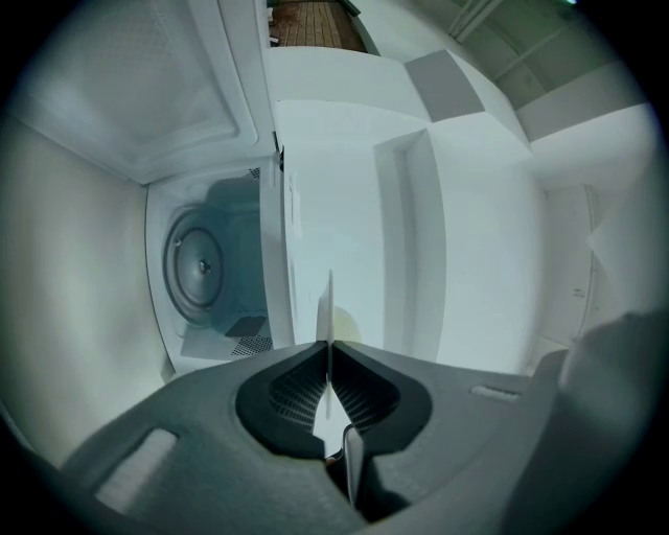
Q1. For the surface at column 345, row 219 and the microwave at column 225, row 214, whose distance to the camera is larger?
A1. The surface at column 345, row 219.

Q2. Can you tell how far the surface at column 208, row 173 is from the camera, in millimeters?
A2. 173 mm.

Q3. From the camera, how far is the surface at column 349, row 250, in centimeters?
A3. 56.6 cm.

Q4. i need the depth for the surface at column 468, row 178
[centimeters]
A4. 46.0 cm.

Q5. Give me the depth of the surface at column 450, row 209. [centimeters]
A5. 44.7 cm.

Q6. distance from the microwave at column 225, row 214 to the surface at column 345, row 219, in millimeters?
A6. 392 mm.

